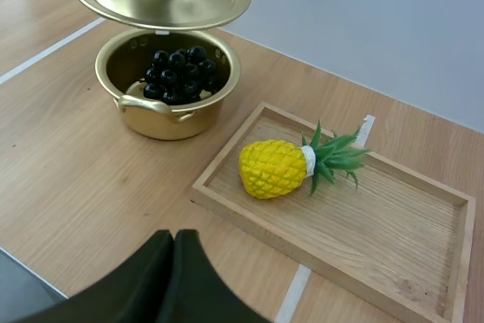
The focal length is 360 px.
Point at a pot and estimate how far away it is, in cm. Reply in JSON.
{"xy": [124, 59], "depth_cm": 46.0}
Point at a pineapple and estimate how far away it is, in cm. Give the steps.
Position in the image: (275, 166)
Opposite edges: (240, 167), (368, 150)
Span in the image = √((368 - 240)² + (167 - 150)²) = 129 px
True span ≈ 13.1 cm
Distance from the camera = focal length × true span / span in the image = 360 × 13.1 / 129 = 36.6 cm
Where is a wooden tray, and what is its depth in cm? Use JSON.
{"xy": [392, 239], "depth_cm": 36.3}
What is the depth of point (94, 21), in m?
0.598
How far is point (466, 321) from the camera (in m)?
0.322
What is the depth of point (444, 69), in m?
0.467
